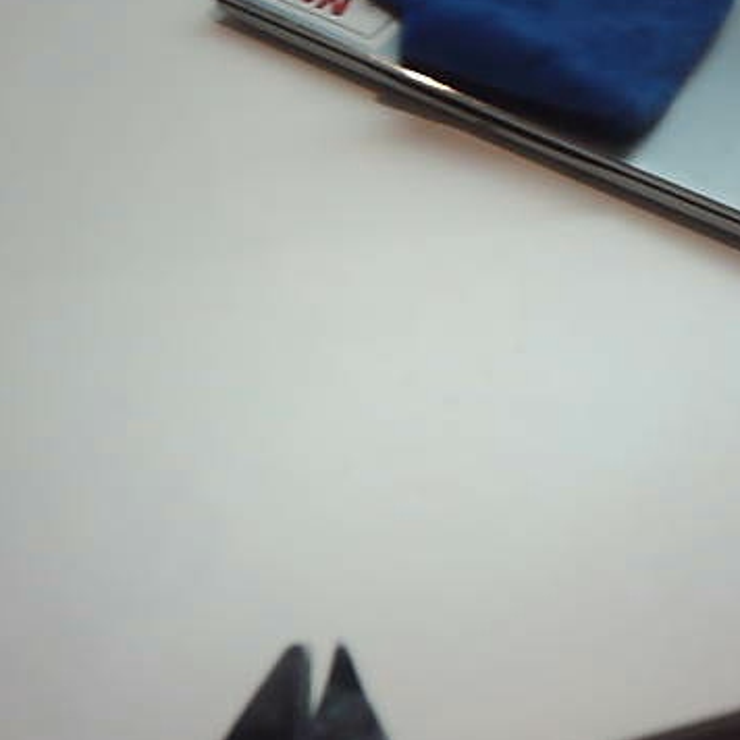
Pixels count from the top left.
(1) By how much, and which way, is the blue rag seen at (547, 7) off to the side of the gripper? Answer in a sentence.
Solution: The arm's lateral step to align the jaws with the blue rag seen at (547, 7) is 7.4 centimeters right.
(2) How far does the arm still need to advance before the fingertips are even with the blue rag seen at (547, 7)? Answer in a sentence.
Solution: Depth-wise, along the approach, the blue rag seen at (547, 7) lies in front of the fingers by 42.2 centimeters.
